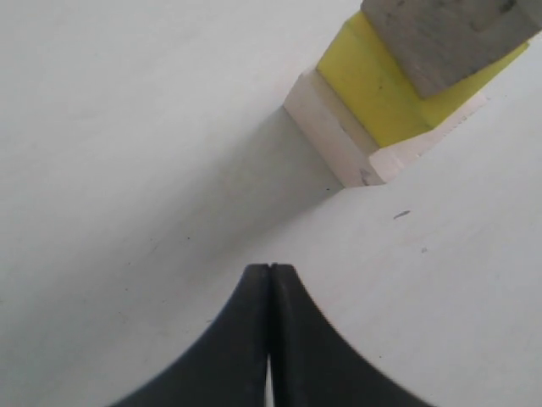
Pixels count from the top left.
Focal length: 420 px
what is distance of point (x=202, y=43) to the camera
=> Maybe 307 millimeters.
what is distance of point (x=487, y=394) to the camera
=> Maybe 320 millimeters.
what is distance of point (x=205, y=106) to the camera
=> Maybe 305 millimeters.
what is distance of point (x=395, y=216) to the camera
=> Maybe 318 millimeters.
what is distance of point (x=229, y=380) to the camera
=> Maybe 64 millimeters.
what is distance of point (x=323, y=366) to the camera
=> Maybe 69 millimeters.
